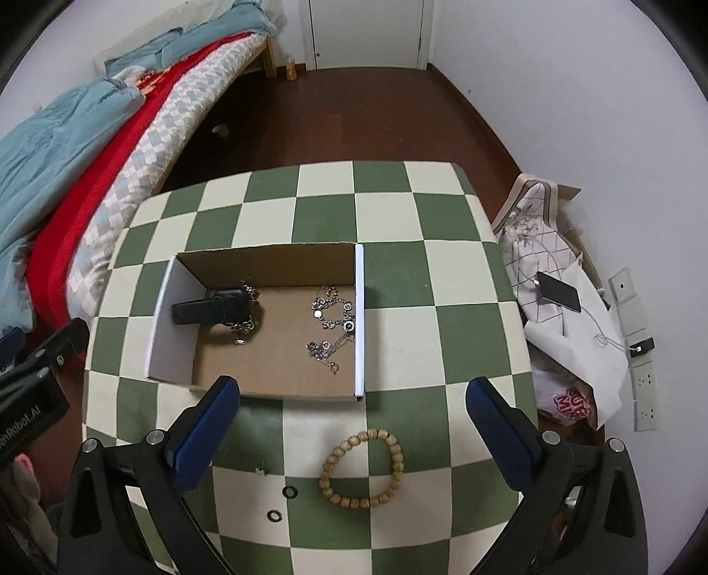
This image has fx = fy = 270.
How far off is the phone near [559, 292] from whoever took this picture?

51.9 cm.

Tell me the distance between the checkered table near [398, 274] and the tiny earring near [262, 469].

23.5 cm or so.

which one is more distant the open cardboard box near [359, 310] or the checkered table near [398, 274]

Looks like the checkered table.

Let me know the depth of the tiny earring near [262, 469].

That's 20.4 cm.

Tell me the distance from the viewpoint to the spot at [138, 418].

Roughly 21.6 cm from the viewpoint.

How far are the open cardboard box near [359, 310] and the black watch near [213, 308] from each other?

roughly 12.6 cm

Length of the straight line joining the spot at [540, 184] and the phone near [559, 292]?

It comes to 27.3 cm.

